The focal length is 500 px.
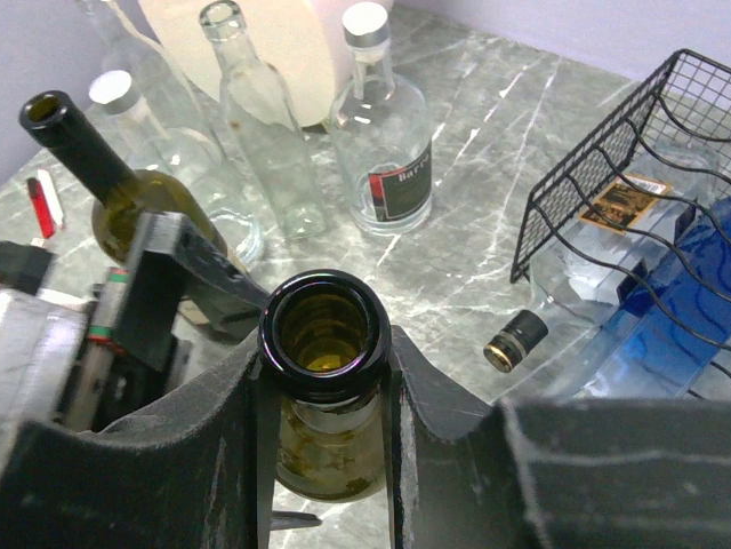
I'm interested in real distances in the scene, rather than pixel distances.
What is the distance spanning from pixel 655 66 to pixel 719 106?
8.3 centimetres

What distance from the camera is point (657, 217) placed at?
42.2 cm

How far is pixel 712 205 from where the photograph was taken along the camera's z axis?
45.5 centimetres

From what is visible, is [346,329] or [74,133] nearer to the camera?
[346,329]

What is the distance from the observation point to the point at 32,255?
0.474 ft

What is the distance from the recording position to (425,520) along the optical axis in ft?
0.228

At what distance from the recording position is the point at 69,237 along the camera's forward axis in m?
0.594

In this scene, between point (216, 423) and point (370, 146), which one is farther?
point (370, 146)

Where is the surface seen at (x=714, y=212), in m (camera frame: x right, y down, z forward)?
(0.308, -0.055, 0.440)

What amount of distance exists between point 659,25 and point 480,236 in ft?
0.997

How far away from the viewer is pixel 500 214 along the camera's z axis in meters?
0.534

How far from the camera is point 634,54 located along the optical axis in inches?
22.76

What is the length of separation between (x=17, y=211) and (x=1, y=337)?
0.614m

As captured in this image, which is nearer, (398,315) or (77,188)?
(398,315)

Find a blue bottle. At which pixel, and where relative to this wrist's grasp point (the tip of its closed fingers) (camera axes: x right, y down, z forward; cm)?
[708,263], offset (28.5, -2.7, 25.3)

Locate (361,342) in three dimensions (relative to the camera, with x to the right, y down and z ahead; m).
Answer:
(-0.001, 0.018, 0.133)

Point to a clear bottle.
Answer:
[593,253]

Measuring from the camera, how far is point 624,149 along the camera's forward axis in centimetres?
49.3

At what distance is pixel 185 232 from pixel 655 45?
581 millimetres
